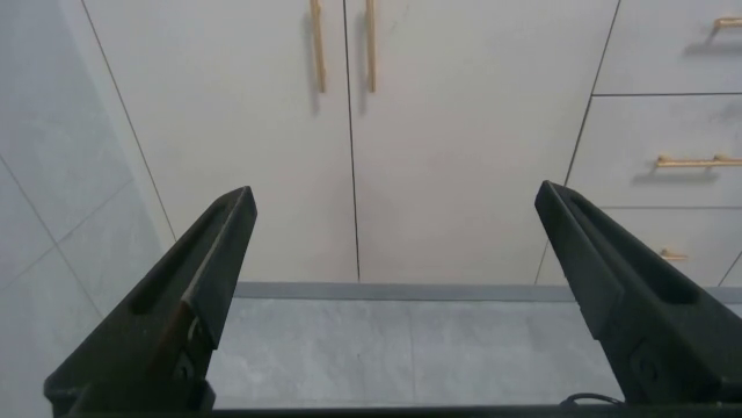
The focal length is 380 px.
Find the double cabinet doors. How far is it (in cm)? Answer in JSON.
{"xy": [342, 105], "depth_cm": 65.5}
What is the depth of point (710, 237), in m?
0.800
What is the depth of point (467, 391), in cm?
80.1
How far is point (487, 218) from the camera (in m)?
0.780
